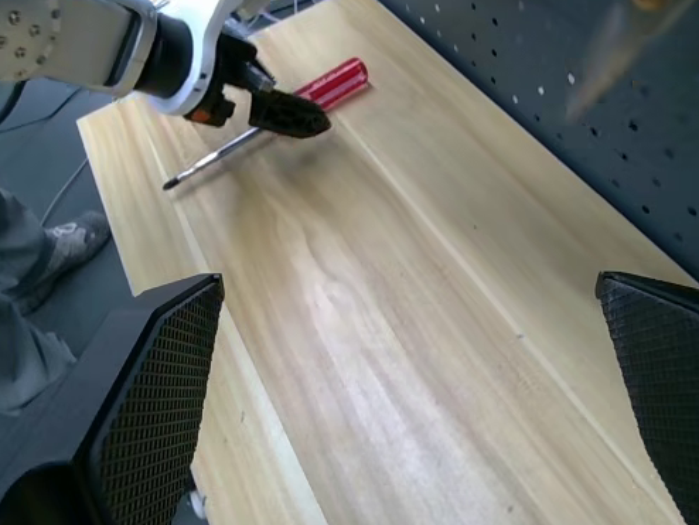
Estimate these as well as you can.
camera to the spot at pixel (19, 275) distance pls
115.1 cm.
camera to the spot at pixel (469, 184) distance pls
37.6 cm.
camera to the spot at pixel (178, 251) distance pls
38.7 cm.
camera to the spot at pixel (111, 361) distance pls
7.0 cm.
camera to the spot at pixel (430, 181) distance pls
38.3 cm.
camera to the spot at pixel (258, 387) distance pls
32.4 cm.
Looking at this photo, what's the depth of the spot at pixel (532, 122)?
38.3 cm.
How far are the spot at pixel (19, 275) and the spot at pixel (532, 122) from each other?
112.2 cm.
